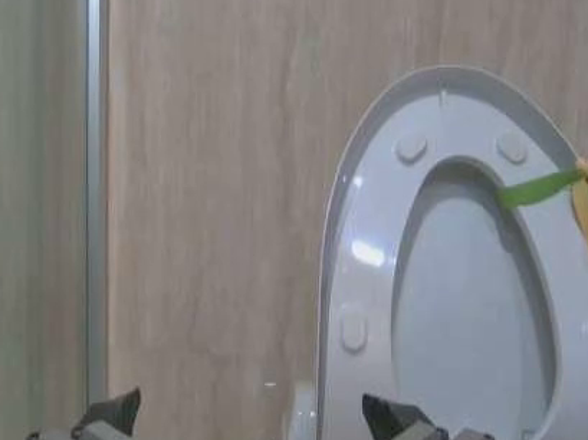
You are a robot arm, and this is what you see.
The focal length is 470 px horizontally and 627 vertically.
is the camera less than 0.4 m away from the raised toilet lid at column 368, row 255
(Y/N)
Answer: N
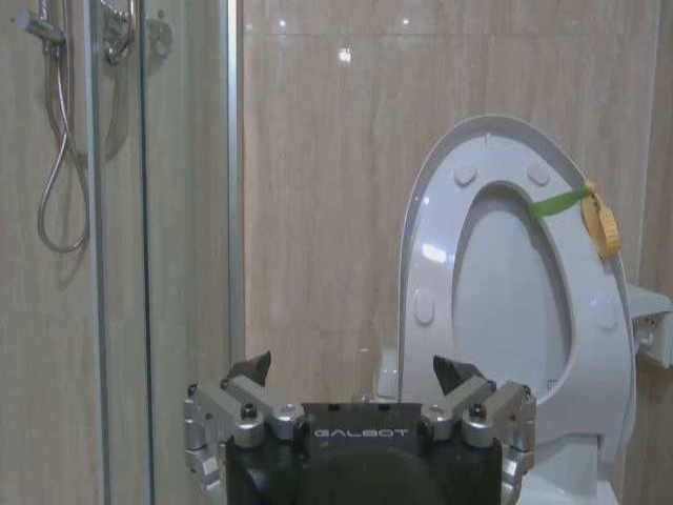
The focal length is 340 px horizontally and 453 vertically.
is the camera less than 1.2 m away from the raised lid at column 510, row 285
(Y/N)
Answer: Y
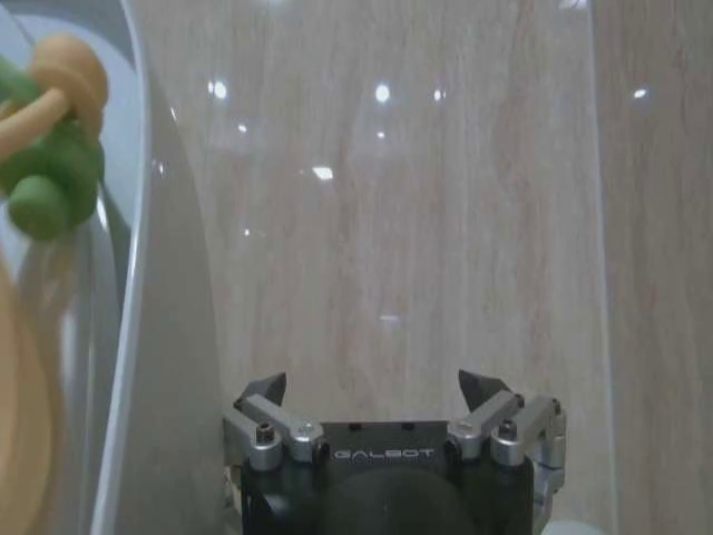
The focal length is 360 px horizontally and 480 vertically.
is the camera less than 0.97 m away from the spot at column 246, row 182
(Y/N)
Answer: Y
